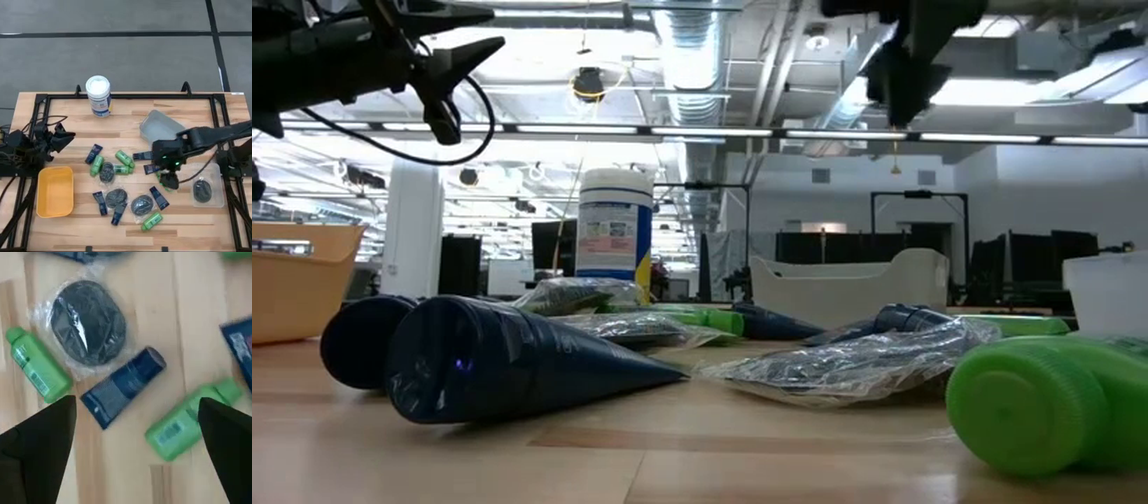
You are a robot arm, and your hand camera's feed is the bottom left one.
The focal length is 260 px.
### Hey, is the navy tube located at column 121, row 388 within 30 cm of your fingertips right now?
Yes

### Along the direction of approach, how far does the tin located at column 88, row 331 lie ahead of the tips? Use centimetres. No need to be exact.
18 cm

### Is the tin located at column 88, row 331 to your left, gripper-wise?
Yes

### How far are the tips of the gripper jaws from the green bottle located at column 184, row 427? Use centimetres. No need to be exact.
14 cm

